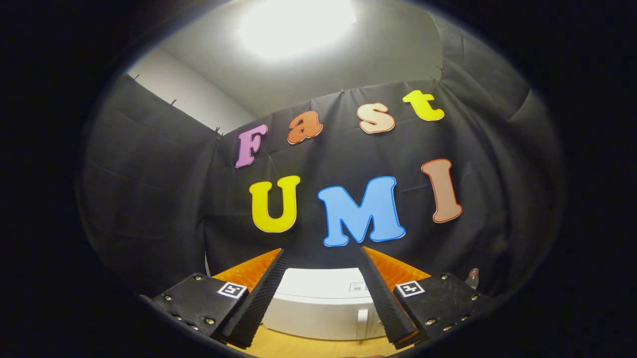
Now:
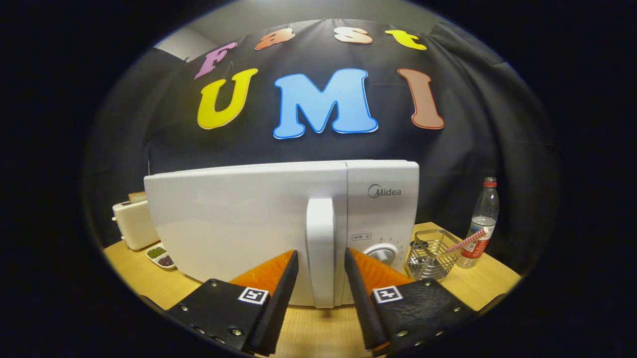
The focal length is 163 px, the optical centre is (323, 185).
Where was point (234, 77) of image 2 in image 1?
[279, 183]
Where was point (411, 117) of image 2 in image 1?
[432, 216]
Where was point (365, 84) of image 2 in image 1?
[394, 193]
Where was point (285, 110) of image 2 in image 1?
[331, 224]
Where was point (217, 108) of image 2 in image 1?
[271, 214]
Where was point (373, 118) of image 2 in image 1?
[401, 226]
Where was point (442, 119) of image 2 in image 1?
[460, 205]
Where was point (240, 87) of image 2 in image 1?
[288, 197]
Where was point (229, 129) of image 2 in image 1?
[285, 233]
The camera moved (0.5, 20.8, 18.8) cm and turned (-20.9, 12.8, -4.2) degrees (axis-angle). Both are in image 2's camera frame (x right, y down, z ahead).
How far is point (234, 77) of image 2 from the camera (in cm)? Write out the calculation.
Match in image 1: (279, 183)
Lens distortion: too large to triangulate
Estimated depth ≈ 46.2 cm
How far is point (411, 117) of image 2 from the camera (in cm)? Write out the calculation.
Match in image 1: (432, 216)
Lens distortion: too large to triangulate
Estimated depth ≈ 42.9 cm
